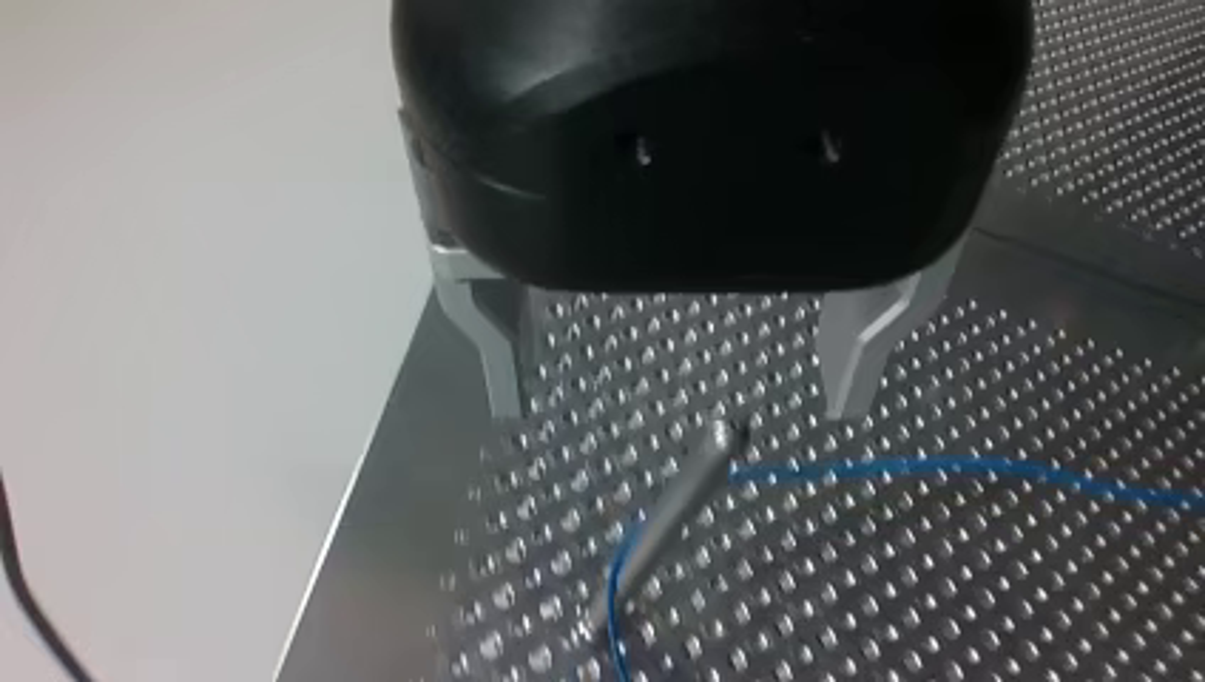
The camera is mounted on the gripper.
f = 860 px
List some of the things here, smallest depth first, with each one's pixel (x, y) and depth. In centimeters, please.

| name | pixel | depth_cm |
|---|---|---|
| grey metal rod | [703, 473] | 24.5 |
| black cable | [9, 555] | 31.3 |

